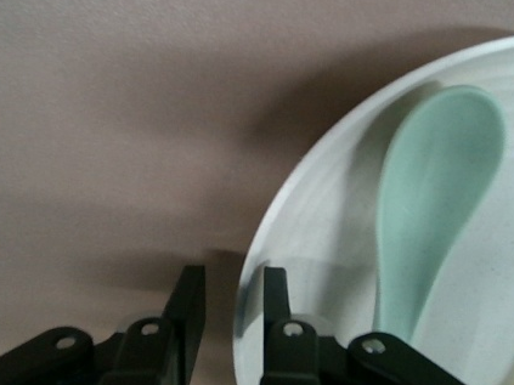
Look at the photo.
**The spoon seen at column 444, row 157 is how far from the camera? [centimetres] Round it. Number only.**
15

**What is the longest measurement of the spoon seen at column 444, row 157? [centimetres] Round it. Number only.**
7

